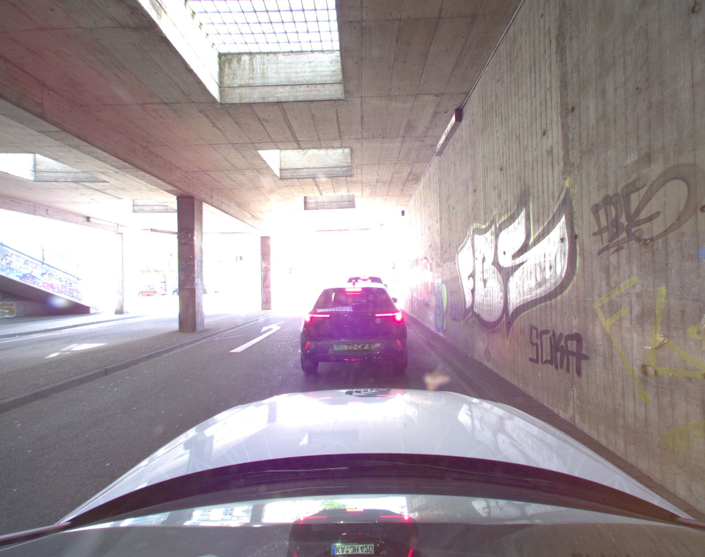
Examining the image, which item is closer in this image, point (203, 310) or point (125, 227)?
point (203, 310)

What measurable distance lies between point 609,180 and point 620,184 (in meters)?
0.11

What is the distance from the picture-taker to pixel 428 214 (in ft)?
28.4

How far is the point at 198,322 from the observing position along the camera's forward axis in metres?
8.80

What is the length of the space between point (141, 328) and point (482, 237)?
11865mm

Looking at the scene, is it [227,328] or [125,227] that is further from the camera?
[125,227]

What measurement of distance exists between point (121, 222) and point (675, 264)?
19765 millimetres

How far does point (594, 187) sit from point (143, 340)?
9.35 meters

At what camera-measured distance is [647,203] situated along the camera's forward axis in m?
1.96

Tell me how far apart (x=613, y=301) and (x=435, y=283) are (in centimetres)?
576

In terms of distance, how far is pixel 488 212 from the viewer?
454 cm

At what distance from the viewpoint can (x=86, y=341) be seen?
27.1 ft

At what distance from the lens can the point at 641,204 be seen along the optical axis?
2005 mm

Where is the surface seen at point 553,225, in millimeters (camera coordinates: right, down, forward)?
(2149, -552, 2932)

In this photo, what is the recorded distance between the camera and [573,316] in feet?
8.83

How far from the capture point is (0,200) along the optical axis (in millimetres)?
11003

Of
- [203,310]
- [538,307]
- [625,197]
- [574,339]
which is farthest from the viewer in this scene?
[203,310]

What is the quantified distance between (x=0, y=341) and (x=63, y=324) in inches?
136

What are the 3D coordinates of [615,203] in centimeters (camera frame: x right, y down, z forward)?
(212, -60, 220)

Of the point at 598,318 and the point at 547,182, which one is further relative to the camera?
the point at 547,182

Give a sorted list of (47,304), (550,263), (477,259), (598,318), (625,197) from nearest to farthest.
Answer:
(625,197)
(598,318)
(550,263)
(477,259)
(47,304)

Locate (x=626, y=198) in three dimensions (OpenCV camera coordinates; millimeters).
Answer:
(2129, -610, 2114)

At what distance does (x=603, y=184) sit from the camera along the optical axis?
90.9 inches
